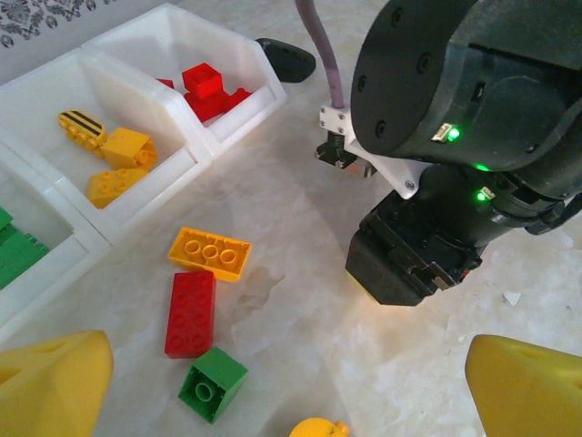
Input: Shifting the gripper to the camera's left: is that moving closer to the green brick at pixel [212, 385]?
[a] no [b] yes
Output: b
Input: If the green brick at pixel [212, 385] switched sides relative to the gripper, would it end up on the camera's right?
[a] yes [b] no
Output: a
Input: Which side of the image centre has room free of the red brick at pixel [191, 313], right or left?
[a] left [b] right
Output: b
